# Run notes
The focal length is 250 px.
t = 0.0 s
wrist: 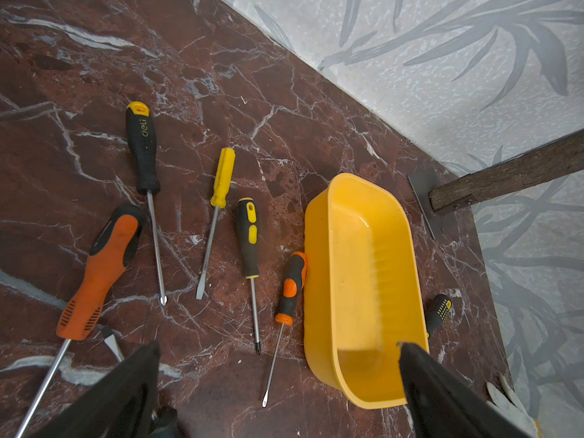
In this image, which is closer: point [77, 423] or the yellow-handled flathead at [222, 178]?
Point [77, 423].
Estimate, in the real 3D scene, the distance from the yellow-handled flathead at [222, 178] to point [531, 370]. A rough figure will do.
Approx. 81 cm.
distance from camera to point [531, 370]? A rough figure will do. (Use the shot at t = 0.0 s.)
Approx. 61 cm.
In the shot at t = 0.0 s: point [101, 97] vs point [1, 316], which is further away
Point [101, 97].
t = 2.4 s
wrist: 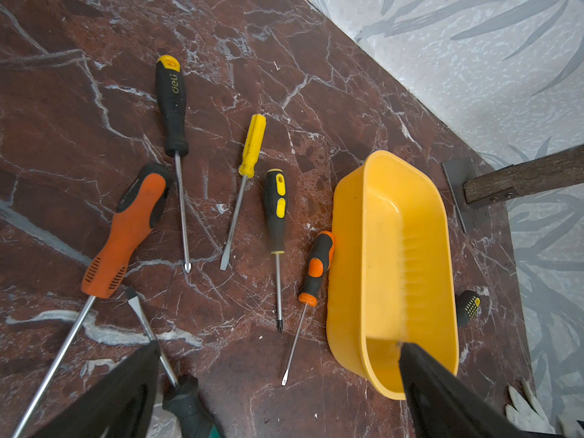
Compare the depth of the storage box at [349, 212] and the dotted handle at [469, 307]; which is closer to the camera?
The storage box.
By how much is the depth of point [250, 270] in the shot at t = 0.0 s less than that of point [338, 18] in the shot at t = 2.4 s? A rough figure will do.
18 cm.
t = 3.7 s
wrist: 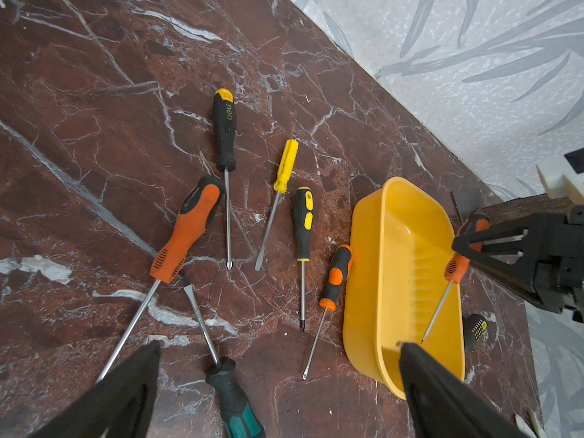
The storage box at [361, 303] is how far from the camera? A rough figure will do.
Approx. 29 cm.
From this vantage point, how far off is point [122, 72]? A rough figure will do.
Approx. 23 cm.
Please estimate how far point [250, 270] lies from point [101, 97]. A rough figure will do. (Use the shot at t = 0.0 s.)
Approx. 22 cm.
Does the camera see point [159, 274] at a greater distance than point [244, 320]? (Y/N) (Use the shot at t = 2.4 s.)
N.
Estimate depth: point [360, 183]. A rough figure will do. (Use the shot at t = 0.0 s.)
Approx. 34 cm.
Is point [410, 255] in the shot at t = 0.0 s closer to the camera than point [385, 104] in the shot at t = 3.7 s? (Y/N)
Y.
